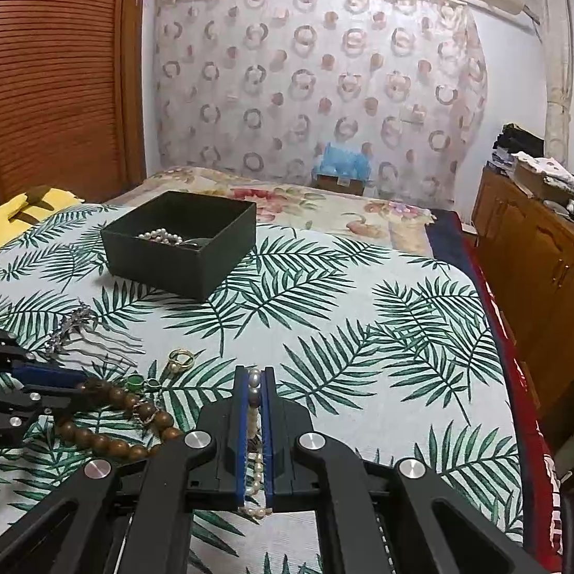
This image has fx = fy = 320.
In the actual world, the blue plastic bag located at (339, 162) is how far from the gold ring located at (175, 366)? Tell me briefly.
202.0 cm

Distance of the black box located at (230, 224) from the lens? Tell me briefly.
37.7 cm from the camera.

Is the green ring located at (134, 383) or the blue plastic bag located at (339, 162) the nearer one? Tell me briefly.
Looks like the green ring.

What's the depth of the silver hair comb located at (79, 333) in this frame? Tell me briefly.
It's roughly 26.4 cm from the lens.

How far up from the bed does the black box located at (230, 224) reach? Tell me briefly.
It stands 5.5 cm high.

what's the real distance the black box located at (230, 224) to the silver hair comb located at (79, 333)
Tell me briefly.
It comes to 21.2 cm.

